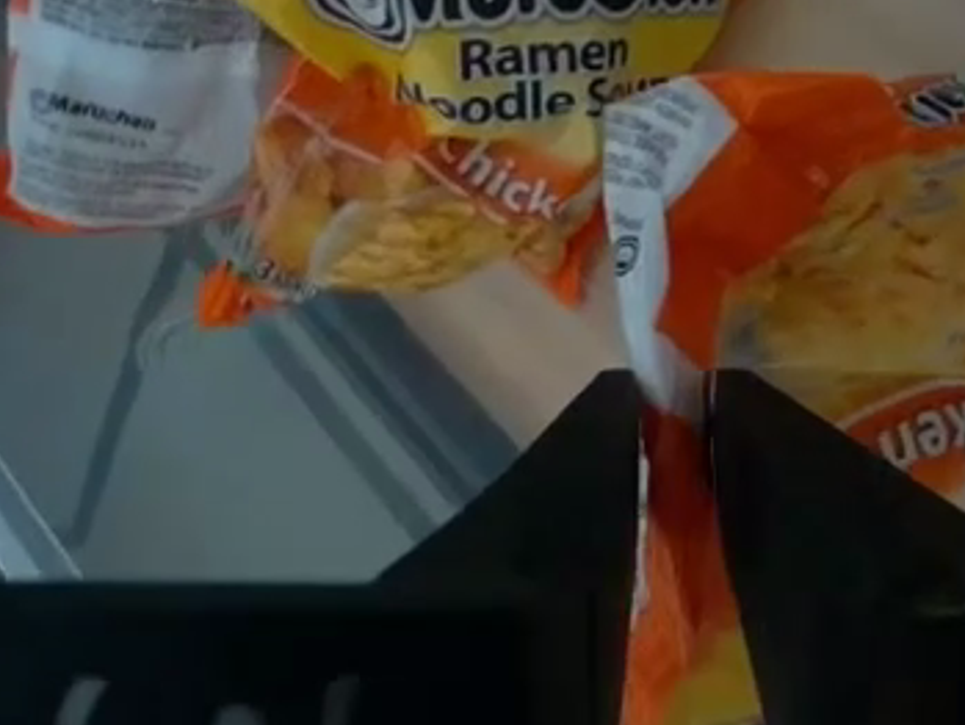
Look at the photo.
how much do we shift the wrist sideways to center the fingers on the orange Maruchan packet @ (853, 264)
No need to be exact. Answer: That's 0.02 meters to the right.
